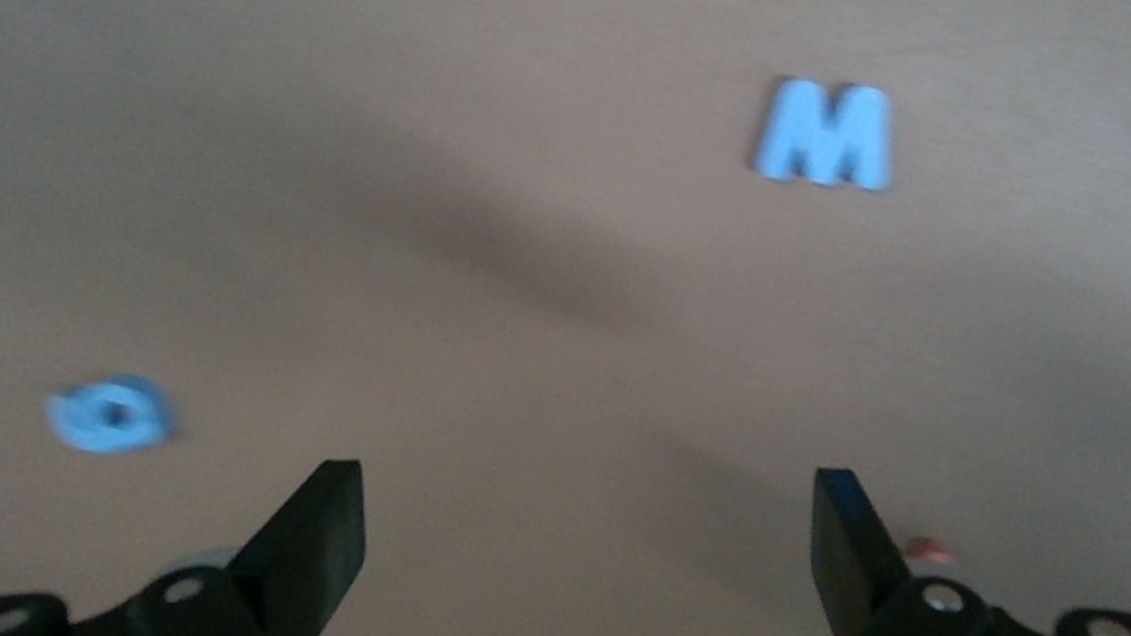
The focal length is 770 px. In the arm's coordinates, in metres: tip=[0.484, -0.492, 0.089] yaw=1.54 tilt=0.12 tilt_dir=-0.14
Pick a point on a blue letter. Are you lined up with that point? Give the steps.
Blue letter: pixel (826, 143)
Where the gripper would land: (610, 343)
Gap right in the image ~ 0.068 m
Gap up in the image ~ 0.067 m
Image right, in the arm's axes = (cos(yaw), sin(yaw)) = (cos(1.54), sin(1.54)) = (0.031, 1.000)
Image up, in the arm's axes = (-sin(yaw), cos(yaw)) = (-1.000, 0.031)
Move = gap right * image right + gap up * image up = 0.068 * (0.031, 1.000) + 0.067 * (-1.000, 0.031) = (-0.065, 0.070) m
New position = tip + move = (0.484, -0.492) + (-0.065, 0.070) = (0.419, -0.422) m
Distance to move = sqrt((-0.065)**2 + 0.070**2) = 0.096 m
Lined up (within 0.02 m)? 0.096 >= 0.02, so no
